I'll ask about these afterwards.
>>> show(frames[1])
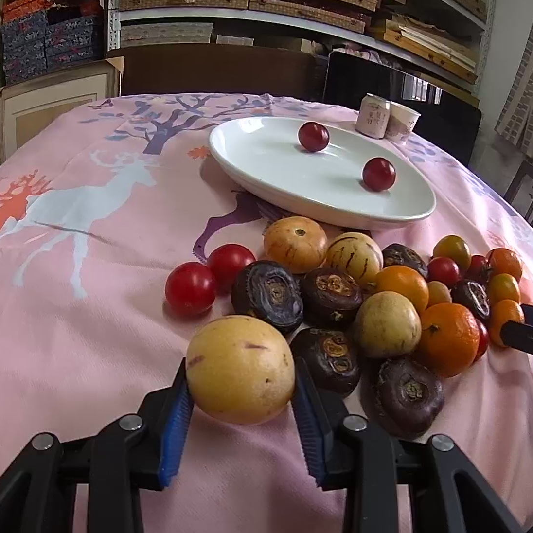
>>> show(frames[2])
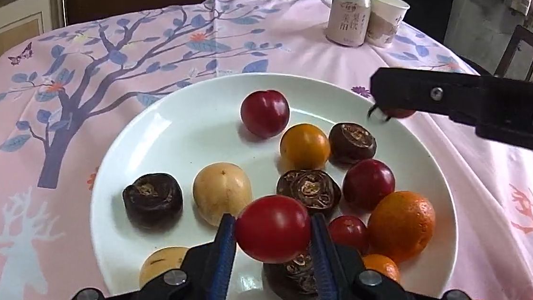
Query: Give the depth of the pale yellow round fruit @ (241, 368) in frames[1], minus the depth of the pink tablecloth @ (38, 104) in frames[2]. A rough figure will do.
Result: -0.18 m
